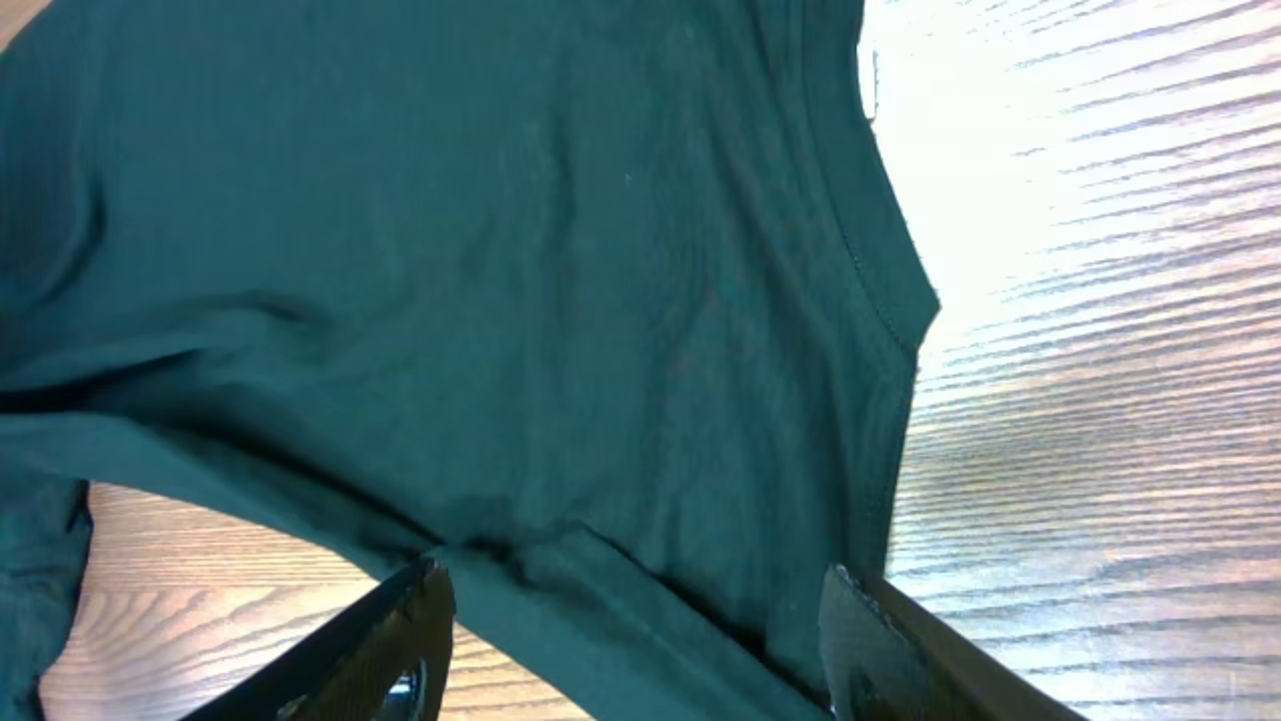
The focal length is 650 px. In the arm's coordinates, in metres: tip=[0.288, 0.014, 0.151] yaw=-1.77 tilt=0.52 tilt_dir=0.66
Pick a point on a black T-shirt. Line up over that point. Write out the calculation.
Black T-shirt: at (469, 299)
Going straight down, the gripper lands at: (807, 414)
Offset right in the image ~ -0.155 m
Offset up in the image ~ 0.041 m
Image right, in the arm's axes = (cos(yaw), sin(yaw)) = (cos(-1.77), sin(-1.77)) = (-0.198, -0.980)
Image up, in the arm's axes = (-sin(yaw), cos(yaw)) = (0.980, -0.198)
Move = offset right * image right + offset up * image up = -0.155 * (-0.198, -0.980) + 0.041 * (0.980, -0.198) = (0.071, 0.144) m
Goal = tip + move = (0.288, 0.014) + (0.071, 0.144) = (0.359, 0.158) m
Length of the move = sqrt(0.071**2 + 0.144**2) = 0.161 m
Already lined up (within 0.02 m)? 0.161 >= 0.02, so no
